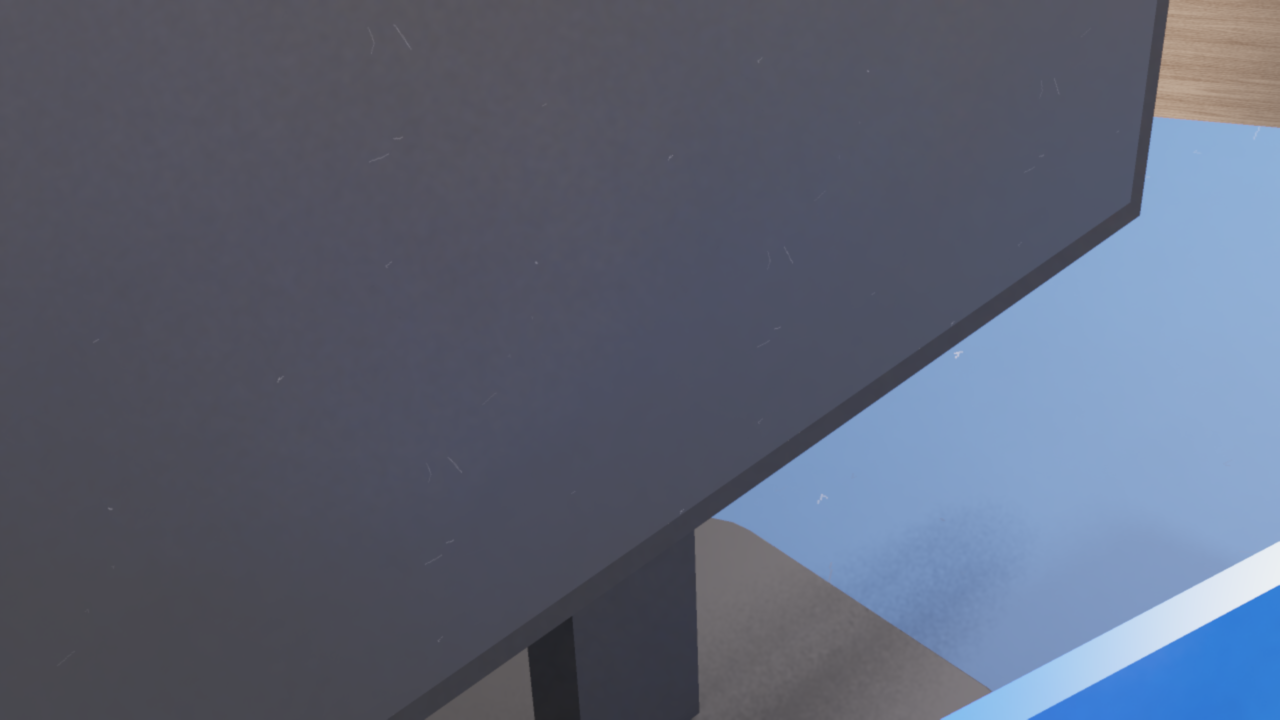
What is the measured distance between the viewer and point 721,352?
643 mm

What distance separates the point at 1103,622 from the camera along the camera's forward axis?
2.602 feet

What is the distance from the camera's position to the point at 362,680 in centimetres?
58.8

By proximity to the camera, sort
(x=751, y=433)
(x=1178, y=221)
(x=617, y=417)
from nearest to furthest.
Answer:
(x=617, y=417) < (x=751, y=433) < (x=1178, y=221)

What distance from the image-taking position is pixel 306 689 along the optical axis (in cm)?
57.3

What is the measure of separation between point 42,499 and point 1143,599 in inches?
18.35

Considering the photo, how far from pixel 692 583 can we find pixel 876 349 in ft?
0.330

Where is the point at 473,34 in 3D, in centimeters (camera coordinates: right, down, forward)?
(-4.0, -7.9, 50.8)

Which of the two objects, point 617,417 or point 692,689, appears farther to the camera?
point 692,689

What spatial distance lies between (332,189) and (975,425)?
0.447 m

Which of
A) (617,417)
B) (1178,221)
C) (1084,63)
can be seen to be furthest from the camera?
(1178,221)

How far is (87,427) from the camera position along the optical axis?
47.6cm

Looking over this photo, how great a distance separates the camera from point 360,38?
1.583ft

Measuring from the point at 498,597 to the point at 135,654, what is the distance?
5.05 inches

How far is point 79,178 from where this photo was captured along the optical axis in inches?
17.47

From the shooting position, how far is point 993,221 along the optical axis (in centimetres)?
72.6

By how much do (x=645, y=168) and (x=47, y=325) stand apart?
18.4 centimetres

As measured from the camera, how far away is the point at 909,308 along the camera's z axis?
711 mm

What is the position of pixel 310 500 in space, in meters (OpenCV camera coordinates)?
(-0.085, 0.036, 0.540)

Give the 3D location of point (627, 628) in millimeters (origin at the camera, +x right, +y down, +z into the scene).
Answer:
(-4, 89, 693)

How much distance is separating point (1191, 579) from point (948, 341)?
154mm

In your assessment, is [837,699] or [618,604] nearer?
[618,604]

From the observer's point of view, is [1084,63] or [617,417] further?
[1084,63]
